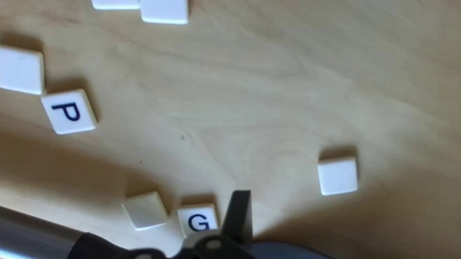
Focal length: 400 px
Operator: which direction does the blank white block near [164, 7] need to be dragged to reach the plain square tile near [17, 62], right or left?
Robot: left
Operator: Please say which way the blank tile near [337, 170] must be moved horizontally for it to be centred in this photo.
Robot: left
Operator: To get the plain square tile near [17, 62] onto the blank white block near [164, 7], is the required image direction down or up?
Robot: up
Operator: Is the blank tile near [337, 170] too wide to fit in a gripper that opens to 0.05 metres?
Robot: nope
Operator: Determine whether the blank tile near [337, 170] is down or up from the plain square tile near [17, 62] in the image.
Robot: down
